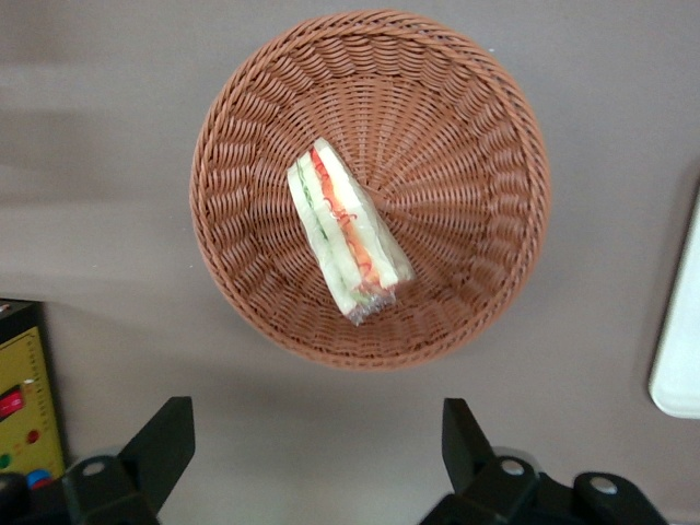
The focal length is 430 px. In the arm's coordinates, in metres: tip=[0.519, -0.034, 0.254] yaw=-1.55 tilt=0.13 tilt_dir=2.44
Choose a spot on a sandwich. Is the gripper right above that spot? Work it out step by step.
Sandwich: pixel (345, 242)
Spot straight below the gripper: (350, 293)
Gap right in the picture ≈ -0.005 m
Gap up in the picture ≈ 0.031 m
Picture right, in the arm's axes = (cos(yaw), sin(yaw)) = (cos(-1.55), sin(-1.55)) = (0.021, -1.000)
Picture up, in the arm's axes = (-sin(yaw), cos(yaw)) = (1.000, 0.021)
Move = gap right * picture right + gap up * picture up = -0.005 * (0.021, -1.000) + 0.031 * (1.000, 0.021) = (0.031, 0.006) m
New position = tip + move = (0.519, -0.034) + (0.031, 0.006) = (0.550, -0.028) m
Length of the move = sqrt(0.031^2 + 0.006^2) = 0.032 m
Lined up (within 0.02 m)? 0.032 >= 0.02, so no
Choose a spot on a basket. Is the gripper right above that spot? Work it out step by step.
Basket: pixel (481, 141)
Spot straight below the gripper: (350, 293)
Gap right in the picture ≈ 0.104 m
Gap up in the picture ≈ 0.102 m
Picture right, in the arm's axes = (cos(yaw), sin(yaw)) = (cos(-1.55), sin(-1.55)) = (0.021, -1.000)
Picture up, in the arm's axes = (-sin(yaw), cos(yaw)) = (1.000, 0.021)
Move = gap right * picture right + gap up * picture up = 0.104 * (0.021, -1.000) + 0.102 * (1.000, 0.021) = (0.104, -0.102) m
New position = tip + move = (0.519, -0.034) + (0.104, -0.102) = (0.623, -0.136) m
Length of the move = sqrt(0.104^2 + (-0.102)^2) = 0.146 m
Lined up (within 0.02 m)? 0.146 >= 0.02, so no
